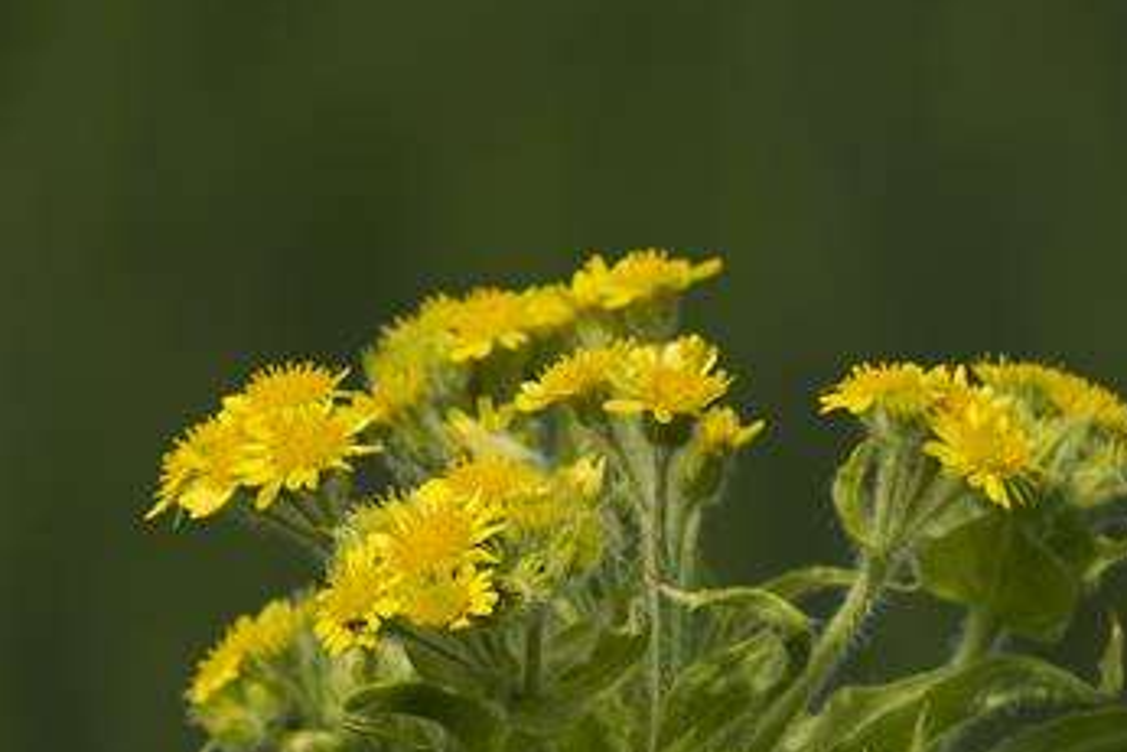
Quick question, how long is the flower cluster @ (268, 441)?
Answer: 30 millimeters
